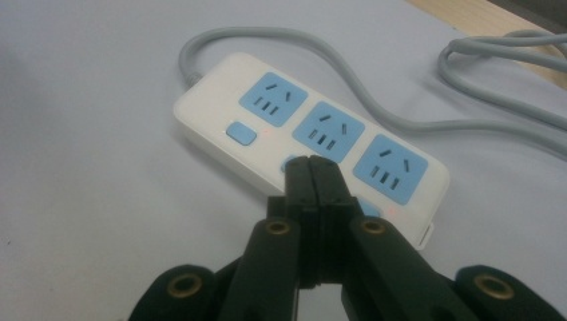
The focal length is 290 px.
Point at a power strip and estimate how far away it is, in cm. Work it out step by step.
Position in the image: (257, 118)
Endpoints: (193, 87), (431, 220)
Size in pixels = √((431 − 193)² + (220 − 87)²) = 273 px
True size ≈ 16.6 cm
Distance = focal length × true size ÷ size in pixels = 290 × 16.6 ÷ 273 = 17.6 cm
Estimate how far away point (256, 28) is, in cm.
25.4
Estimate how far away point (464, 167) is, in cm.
20.2
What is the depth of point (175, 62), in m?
0.242
